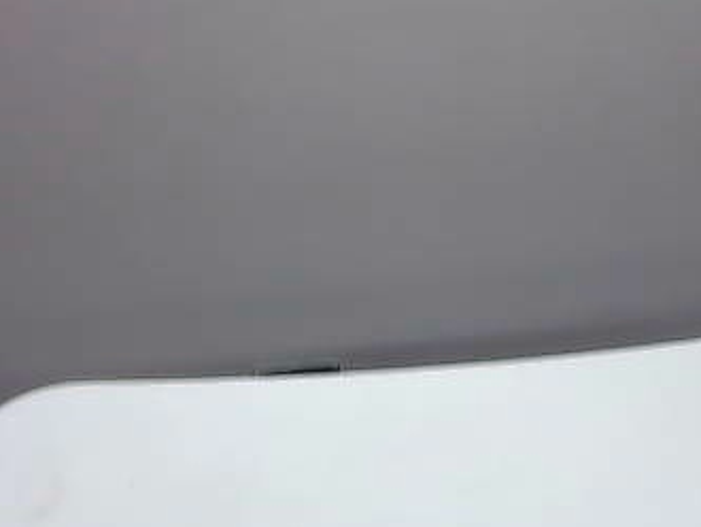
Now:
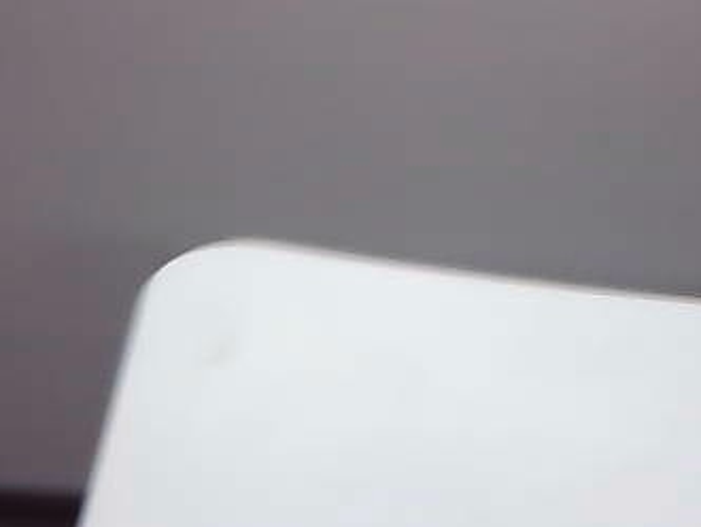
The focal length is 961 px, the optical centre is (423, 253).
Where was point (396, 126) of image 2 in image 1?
[207, 229]
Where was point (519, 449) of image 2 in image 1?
out of view
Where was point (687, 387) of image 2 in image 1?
[493, 453]
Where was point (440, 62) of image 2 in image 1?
[239, 163]
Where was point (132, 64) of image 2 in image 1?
out of view
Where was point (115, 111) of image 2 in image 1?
out of view
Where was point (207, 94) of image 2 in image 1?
[7, 229]
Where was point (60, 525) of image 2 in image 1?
out of view
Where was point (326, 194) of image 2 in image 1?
[148, 305]
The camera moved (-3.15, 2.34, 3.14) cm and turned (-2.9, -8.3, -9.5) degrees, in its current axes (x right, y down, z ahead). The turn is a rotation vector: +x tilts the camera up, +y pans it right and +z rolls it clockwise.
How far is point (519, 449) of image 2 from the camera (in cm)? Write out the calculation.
Match in image 1: out of view, so can't triangulate
Estimated depth ≈ 39.5 cm
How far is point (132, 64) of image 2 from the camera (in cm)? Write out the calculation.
Match in image 1: out of view, so can't triangulate
Estimated depth ≈ 74.7 cm
